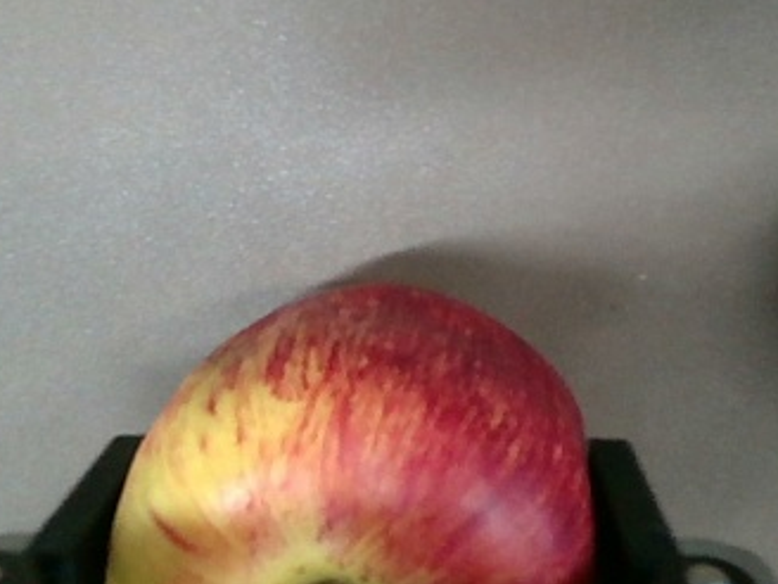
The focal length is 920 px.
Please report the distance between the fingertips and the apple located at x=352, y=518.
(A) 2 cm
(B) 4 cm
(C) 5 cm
C
